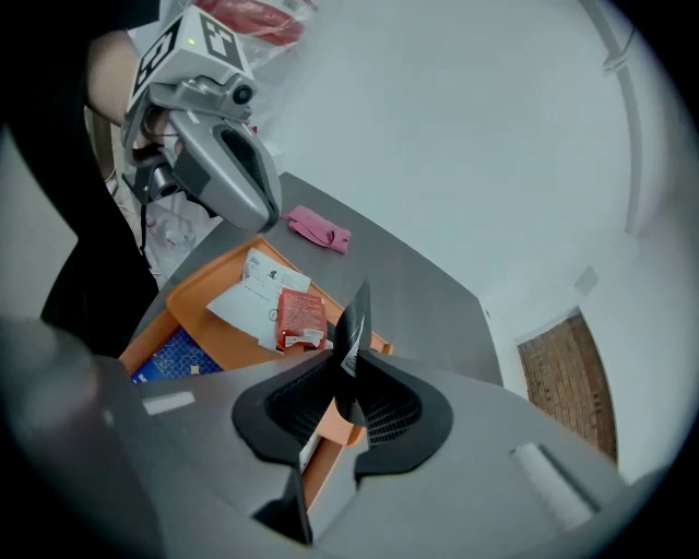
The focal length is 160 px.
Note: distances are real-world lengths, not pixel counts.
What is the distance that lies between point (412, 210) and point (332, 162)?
0.307 m

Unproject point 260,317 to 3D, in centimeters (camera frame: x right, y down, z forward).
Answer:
(-8.7, 4.2, 14.4)

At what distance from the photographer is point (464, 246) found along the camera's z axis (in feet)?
1.970

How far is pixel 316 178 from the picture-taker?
48.6cm

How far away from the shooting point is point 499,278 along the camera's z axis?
70.0 cm

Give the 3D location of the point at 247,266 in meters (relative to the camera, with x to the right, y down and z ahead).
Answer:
(-0.111, -0.007, 0.160)

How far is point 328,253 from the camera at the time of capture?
1.197ft

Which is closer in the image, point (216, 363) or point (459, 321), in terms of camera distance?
point (216, 363)

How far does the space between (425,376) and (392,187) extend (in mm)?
540

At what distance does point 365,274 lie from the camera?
1.296 feet

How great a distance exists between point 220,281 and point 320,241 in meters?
0.234

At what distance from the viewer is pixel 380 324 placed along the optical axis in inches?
13.19

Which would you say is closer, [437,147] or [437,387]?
[437,387]

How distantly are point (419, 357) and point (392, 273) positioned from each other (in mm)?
234

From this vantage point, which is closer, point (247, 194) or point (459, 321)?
point (247, 194)

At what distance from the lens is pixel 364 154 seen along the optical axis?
16.65 inches

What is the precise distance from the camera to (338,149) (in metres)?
0.418

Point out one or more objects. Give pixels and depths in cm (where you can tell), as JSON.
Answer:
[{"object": "blue packet", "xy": [174, 356]}, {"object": "white sheet", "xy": [241, 297], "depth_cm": 13.8}, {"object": "orange tray", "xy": [191, 278]}, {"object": "thin dark packet", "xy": [356, 323]}, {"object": "red packet", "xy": [300, 319], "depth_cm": 16.6}]
